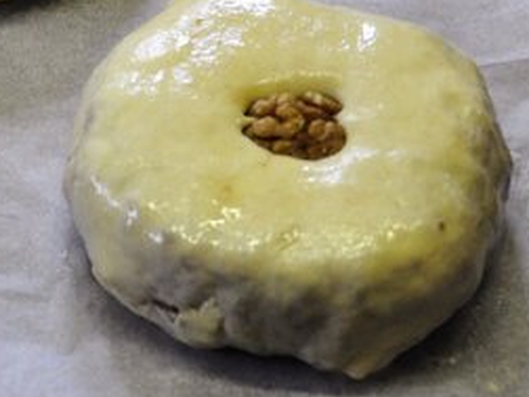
the pale yellow dough located at (288, 213) breadth: 14.2 centimetres
range to the pale yellow dough located at (288, 213): 71.2 centimetres
